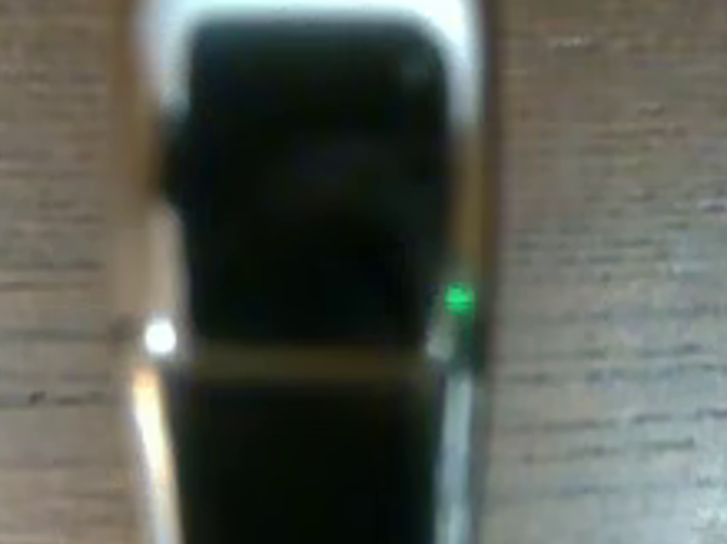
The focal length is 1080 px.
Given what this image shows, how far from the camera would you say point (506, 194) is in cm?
12.9

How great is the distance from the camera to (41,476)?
0.148m

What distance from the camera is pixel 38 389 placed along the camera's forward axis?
14.1cm

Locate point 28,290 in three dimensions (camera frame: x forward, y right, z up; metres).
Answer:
(0.133, -0.041, -0.002)

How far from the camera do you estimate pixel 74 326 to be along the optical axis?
13.6 cm

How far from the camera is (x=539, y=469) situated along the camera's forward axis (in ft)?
0.491

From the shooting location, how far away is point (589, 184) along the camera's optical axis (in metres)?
0.129

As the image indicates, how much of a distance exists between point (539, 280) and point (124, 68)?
0.185 feet

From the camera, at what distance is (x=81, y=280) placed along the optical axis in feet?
0.437

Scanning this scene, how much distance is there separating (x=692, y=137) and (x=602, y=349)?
0.030 metres

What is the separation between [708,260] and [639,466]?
3.3 centimetres

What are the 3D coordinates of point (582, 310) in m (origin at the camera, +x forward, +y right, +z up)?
(0.138, 0.028, -0.005)

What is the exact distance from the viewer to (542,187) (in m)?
0.129

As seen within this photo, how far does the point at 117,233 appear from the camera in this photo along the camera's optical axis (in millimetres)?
130

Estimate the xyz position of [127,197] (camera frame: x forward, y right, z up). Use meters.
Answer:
(0.127, -0.028, 0.009)
